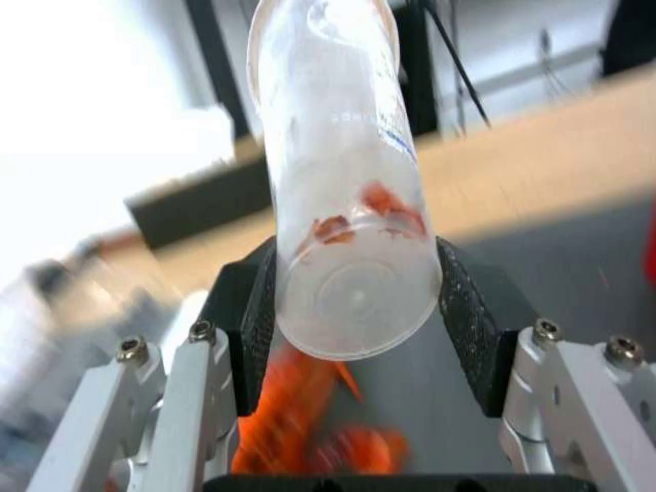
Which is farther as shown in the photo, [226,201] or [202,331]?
[226,201]

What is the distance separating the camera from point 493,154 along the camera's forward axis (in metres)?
0.415

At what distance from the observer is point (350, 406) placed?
0.220m

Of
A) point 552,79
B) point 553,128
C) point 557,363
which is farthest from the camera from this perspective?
point 552,79

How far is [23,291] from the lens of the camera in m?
0.416

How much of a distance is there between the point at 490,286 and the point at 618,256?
0.218 meters

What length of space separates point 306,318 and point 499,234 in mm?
248

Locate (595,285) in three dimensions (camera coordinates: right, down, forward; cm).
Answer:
(18.3, 2.0, 22.8)

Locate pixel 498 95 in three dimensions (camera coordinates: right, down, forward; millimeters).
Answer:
(1196, -807, 2349)

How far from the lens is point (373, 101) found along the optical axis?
11.7 cm

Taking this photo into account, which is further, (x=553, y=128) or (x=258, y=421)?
(x=553, y=128)

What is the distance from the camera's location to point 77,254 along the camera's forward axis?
612 mm

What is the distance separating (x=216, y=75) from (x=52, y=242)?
422 millimetres

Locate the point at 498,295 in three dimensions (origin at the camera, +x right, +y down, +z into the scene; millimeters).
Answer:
(47, 10, 92)

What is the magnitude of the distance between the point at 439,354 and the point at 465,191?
0.628 ft

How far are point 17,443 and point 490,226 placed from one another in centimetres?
43.6

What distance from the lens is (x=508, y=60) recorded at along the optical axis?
2.260 meters

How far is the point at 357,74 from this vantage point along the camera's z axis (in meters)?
0.121

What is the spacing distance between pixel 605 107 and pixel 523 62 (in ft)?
7.368

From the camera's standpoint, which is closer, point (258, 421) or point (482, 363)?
point (482, 363)

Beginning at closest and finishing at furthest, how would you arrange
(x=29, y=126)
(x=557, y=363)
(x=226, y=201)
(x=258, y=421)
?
(x=557, y=363)
(x=258, y=421)
(x=226, y=201)
(x=29, y=126)

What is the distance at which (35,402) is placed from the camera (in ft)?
1.056

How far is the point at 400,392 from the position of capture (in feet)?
0.712
